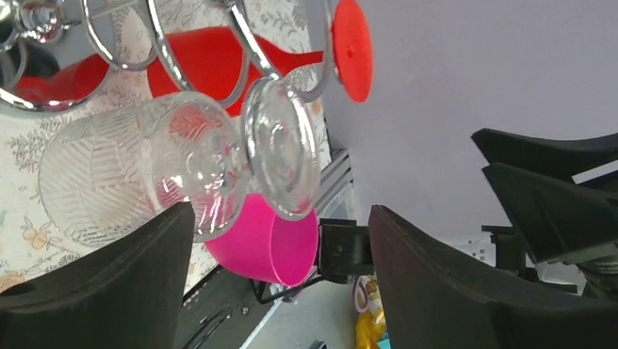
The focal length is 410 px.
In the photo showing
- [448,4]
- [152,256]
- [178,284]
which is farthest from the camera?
[448,4]

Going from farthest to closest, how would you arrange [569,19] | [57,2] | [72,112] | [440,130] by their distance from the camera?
1. [440,130]
2. [569,19]
3. [72,112]
4. [57,2]

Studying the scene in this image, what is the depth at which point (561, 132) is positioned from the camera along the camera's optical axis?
2.310 ft

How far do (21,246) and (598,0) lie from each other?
796 millimetres

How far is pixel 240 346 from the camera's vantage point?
1.802 feet

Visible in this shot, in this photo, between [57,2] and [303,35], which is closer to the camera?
[57,2]

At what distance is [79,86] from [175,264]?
28.5 centimetres

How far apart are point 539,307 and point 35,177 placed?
1.197 ft

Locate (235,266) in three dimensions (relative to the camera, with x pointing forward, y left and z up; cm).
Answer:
(36.1, 6.5, -8.2)

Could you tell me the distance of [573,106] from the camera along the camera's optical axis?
2.240ft

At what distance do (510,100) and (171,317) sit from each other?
73.7 centimetres

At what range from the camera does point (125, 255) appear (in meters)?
0.093

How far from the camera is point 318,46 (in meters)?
0.782

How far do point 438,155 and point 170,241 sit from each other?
761mm

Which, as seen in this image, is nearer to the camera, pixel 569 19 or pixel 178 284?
pixel 178 284

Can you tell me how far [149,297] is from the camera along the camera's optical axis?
0.100 metres

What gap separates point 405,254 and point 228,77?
0.241 meters

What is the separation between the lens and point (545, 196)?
300 millimetres

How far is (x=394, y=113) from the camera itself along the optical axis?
2.686 ft

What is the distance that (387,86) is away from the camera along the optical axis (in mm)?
803

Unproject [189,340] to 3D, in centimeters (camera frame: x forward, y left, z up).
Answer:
(46.9, 13.9, -19.3)

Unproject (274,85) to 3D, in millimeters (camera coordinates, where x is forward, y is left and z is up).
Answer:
(171, 15, 38)
